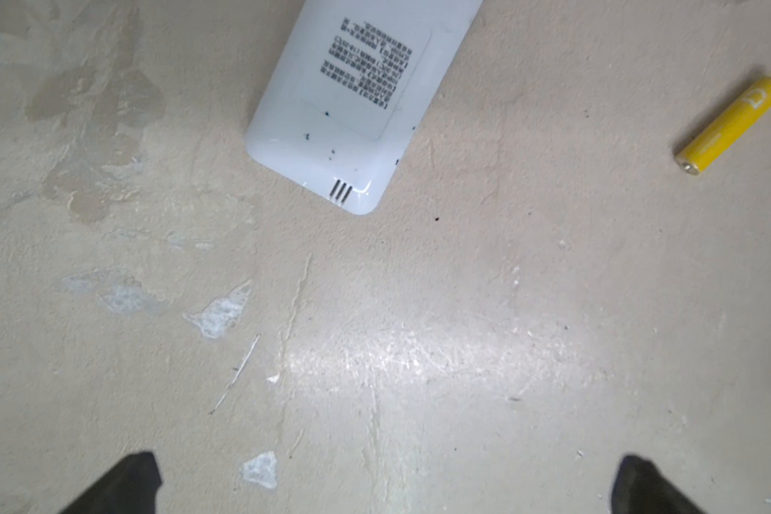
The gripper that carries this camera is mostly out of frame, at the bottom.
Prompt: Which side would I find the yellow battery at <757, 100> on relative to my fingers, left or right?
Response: right

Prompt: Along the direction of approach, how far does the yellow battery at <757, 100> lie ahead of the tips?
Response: about 0.117 metres

